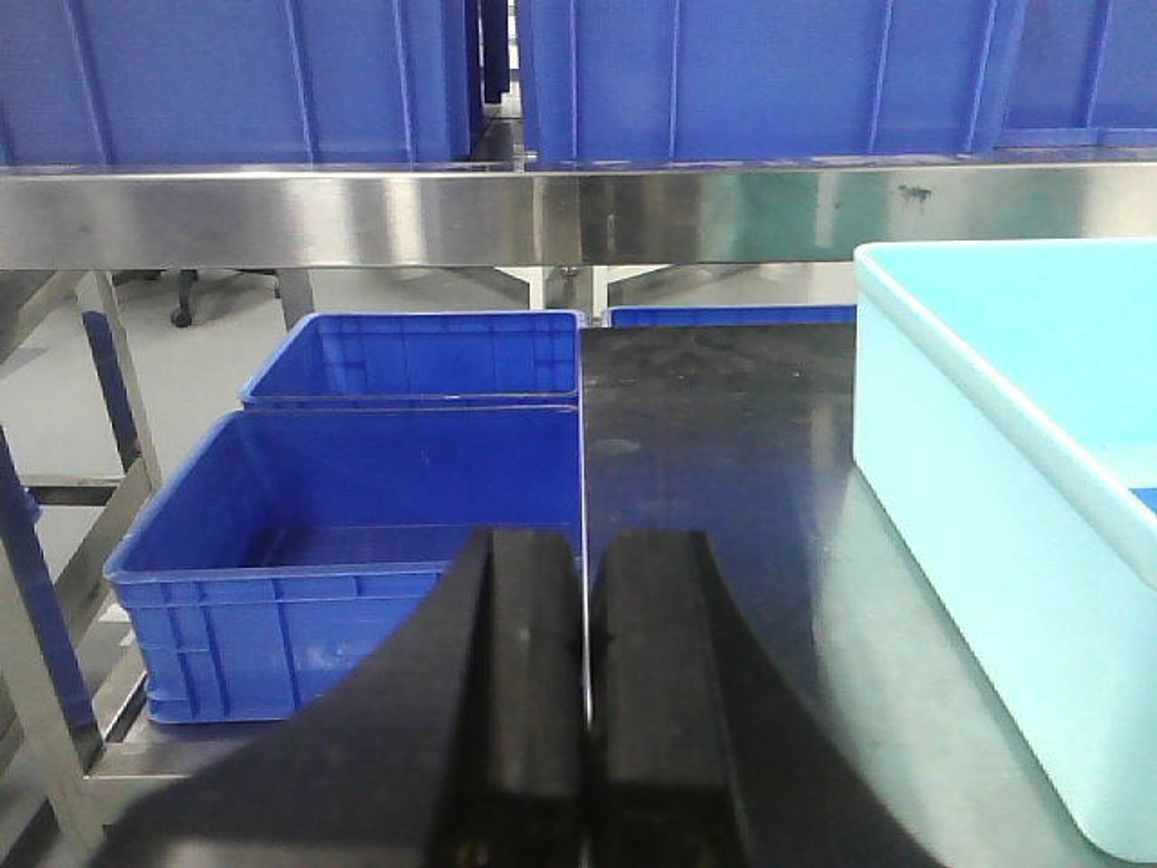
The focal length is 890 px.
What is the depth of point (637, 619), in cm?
9.3
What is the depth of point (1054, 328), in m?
0.409
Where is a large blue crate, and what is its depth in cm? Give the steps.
Position in the image: (644, 80)
Edge pixels: (521, 80), (1011, 80)
Apparent span = 1011 - 521 = 490 px
Real span ≈ 32.7 cm
Depth = focal length · real span / apparent span = 890 · 32.7 / 490 = 59.4 cm
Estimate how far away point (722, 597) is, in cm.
9.9
